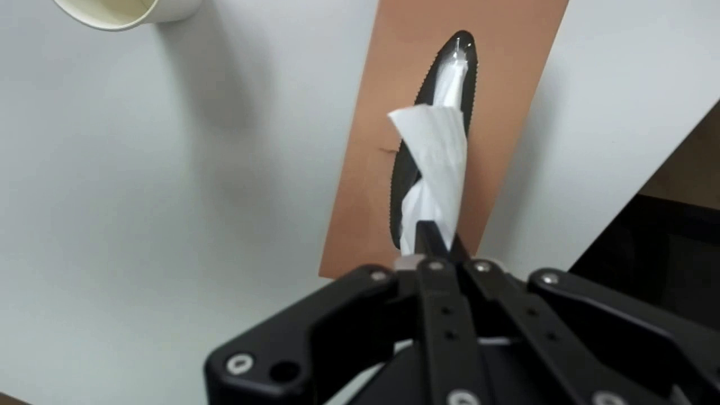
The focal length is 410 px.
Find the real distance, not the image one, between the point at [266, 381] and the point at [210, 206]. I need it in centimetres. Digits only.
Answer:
37.9
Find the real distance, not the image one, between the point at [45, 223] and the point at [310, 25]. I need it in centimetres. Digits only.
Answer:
34.9
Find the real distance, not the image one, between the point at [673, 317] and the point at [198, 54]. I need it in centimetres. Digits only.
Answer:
39.8
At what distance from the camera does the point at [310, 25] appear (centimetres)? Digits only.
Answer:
37.4
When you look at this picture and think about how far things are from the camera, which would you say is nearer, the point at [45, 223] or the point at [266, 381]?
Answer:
point at [266, 381]
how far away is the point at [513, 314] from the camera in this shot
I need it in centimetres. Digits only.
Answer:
9.7
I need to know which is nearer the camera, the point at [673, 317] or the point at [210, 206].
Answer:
point at [673, 317]
